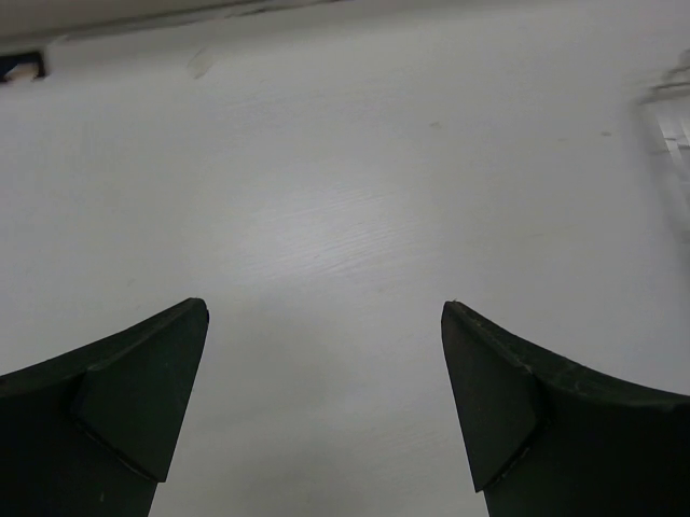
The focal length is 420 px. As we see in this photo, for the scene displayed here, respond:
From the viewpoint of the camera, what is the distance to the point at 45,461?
0.232 ft

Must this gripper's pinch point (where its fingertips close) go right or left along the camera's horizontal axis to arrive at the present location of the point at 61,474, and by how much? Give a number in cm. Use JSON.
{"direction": "left", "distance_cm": 4.4}

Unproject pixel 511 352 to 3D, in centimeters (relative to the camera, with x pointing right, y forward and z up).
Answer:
(3.9, 9.3, -2.0)

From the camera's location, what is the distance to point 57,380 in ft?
0.254

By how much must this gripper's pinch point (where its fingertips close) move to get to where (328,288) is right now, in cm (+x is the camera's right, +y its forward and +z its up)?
(-0.3, 28.0, -0.9)

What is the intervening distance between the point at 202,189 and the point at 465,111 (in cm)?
30.0

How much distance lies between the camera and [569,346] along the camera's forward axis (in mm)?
444

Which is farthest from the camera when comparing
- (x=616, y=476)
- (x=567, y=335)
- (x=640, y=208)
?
(x=640, y=208)

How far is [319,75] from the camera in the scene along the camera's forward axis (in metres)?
0.463

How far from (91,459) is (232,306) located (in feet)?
1.113

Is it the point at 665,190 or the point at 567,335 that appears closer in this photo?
the point at 567,335

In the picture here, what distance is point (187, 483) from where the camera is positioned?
390 mm

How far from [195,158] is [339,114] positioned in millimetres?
159

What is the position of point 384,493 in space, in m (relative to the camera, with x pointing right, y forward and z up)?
(0.046, 0.405, -0.223)

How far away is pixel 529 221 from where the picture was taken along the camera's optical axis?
458 mm

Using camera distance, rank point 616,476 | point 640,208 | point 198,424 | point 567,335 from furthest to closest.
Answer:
point 640,208 → point 567,335 → point 198,424 → point 616,476

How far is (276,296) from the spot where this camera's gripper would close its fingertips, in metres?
0.280

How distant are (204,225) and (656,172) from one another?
51.1 centimetres

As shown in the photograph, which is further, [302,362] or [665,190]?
[665,190]

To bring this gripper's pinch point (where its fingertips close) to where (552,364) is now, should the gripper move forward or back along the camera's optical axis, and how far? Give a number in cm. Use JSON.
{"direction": "back", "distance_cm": 6.3}

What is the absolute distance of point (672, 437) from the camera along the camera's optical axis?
0.047m

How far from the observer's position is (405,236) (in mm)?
445

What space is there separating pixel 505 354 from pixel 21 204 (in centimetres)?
48.1

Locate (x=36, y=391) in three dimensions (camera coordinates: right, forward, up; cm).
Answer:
(-5.0, 7.0, -2.2)

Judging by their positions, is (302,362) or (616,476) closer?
(616,476)

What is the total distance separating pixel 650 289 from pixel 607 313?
6.1 centimetres

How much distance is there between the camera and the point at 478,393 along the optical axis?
0.109 metres
